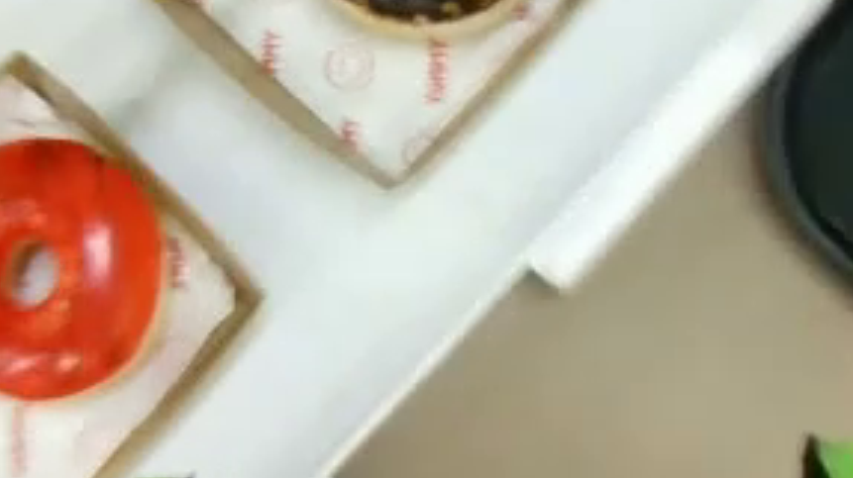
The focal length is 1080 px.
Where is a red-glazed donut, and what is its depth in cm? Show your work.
Position in the image: (43, 241)
Edge pixels: (40, 141), (40, 399)
Span in the image = 399 - 141 = 258 px
Actual span ~ 8.7 cm
Distance from the camera = focal length * actual span / span in the image = 1080 * 8.7 / 258 = 36.4 cm
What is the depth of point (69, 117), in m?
0.37
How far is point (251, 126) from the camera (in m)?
0.39
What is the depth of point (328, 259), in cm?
37.6
